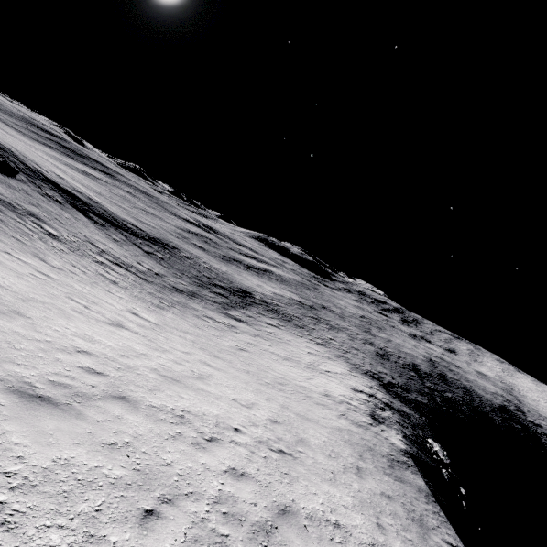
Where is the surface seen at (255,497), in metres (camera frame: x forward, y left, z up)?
(5.49, 0.35, -4.27)

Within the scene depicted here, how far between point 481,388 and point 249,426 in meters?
69.4

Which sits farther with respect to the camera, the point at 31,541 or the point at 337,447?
the point at 337,447

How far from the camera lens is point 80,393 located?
19.3 ft

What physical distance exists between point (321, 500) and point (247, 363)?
35.7 ft

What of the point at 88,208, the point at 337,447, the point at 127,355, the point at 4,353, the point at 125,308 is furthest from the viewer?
the point at 88,208

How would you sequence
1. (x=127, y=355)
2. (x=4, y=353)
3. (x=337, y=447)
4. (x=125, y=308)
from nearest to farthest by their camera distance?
(x=4, y=353)
(x=127, y=355)
(x=337, y=447)
(x=125, y=308)

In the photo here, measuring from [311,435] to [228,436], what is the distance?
14.4 ft

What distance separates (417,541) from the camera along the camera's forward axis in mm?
7354

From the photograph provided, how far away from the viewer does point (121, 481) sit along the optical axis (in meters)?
4.25

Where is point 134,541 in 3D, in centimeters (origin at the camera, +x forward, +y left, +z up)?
(348, 167, -322)

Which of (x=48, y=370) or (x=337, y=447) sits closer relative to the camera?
(x=48, y=370)

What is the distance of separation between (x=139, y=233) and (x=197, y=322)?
78.3ft

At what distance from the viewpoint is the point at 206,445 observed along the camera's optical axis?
250 inches

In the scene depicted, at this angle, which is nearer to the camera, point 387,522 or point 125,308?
point 387,522

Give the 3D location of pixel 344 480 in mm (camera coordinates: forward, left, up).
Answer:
(8210, -2021, -5938)

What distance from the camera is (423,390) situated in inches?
1614

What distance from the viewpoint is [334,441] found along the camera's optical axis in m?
11.1

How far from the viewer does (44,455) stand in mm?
4009

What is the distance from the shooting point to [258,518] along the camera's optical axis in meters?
4.99

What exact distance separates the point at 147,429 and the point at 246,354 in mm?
13786

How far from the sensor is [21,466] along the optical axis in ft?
12.1

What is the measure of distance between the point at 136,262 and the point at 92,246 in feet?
14.6
